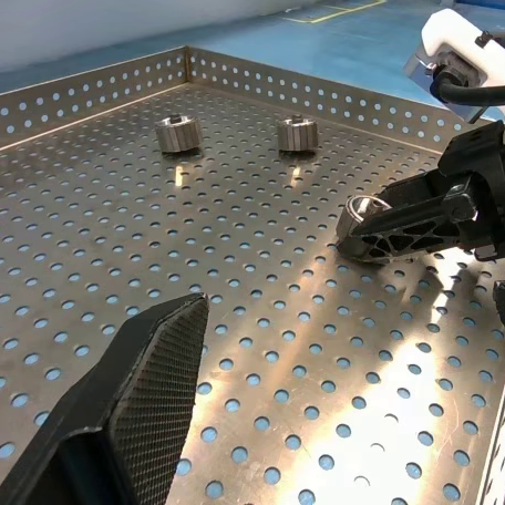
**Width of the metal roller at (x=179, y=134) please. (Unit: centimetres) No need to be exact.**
3 centimetres

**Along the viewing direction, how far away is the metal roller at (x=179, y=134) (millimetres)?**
336 millimetres

